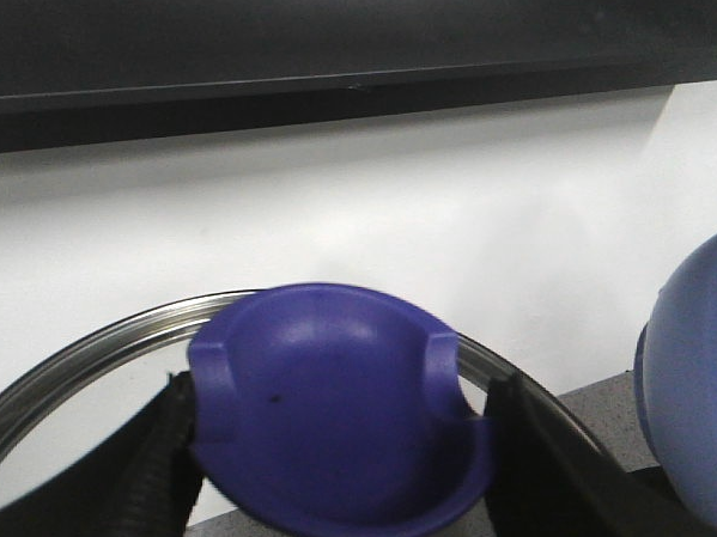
- depth of point (x=110, y=243): 30.9 cm.
- closer to camera (point (x=696, y=29) vs point (x=552, y=286)): Point (x=696, y=29).
- closest between point (x=511, y=205) and point (x=431, y=492): Point (x=431, y=492).
- point (x=471, y=138) depth from viewpoint: 38.8 cm.
- measured depth of point (x=217, y=500): 43.5 cm.
